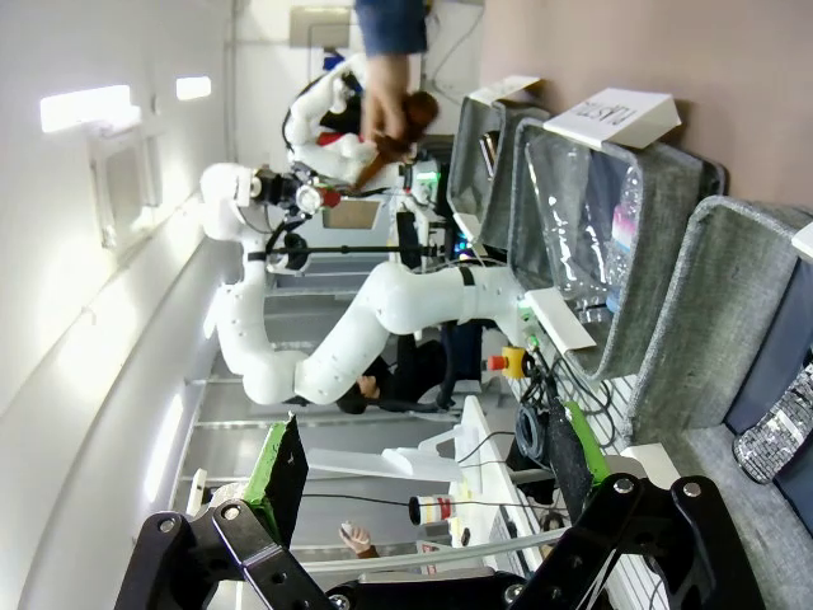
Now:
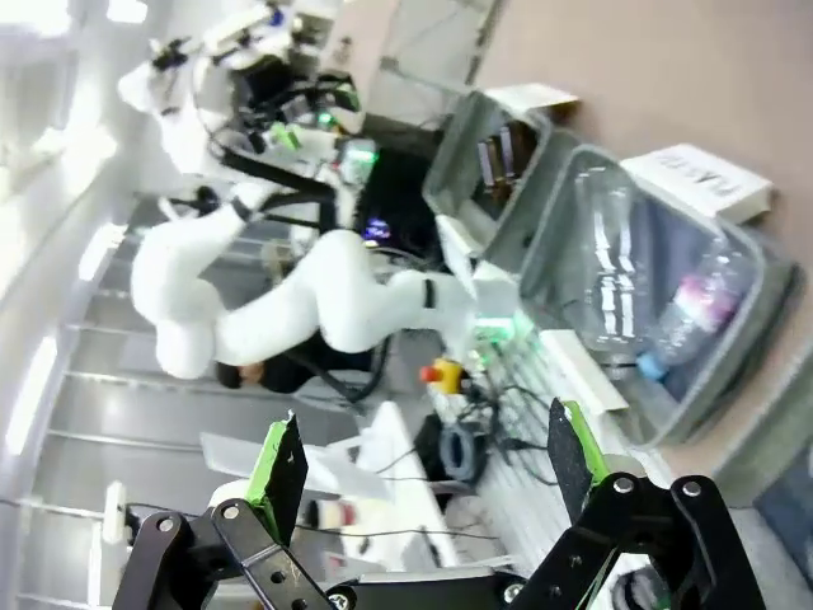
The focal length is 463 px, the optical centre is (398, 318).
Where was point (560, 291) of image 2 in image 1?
[545, 255]
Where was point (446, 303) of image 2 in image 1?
[486, 292]
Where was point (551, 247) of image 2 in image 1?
[526, 217]
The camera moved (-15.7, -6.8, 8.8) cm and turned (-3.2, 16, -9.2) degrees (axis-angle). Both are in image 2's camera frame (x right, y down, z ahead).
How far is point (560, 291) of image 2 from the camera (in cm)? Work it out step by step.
In image 1: (545, 255)
Lens distortion: small
Corrected for the turn = (545, 255) rotated by (3.2, -16, 9.2) degrees = (422, 245)
Shift in x = 422 - 560 = -138 px
Pixels from centre = 422 - 398 = 24 px
Depth = (focal length · move right - pixels from centre · move ahead) / shift = (463 · (-15.7) - 24 · 8.8) / (-138) = (-7269.1 - 211.2) / (-138) = -7480.3 / (-138) = 54.2 cm
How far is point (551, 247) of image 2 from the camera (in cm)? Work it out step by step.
In image 1: (526, 217)
Lens distortion: small
Corrected for the turn = (526, 217) rotated by (3.2, -16, 9.2) degrees = (411, 205)
Shift in x = 411 - 551 = -140 px
Pixels from centre = 411 - 398 = 13 px
Depth = (focal length · move right - pixels from centre · move ahead) / shift = (463 · (-15.7) - 13 · 8.8) / (-140) = (-7269.1 - 114.4) / (-140) = -7383.5 / (-140) = 52.7 cm
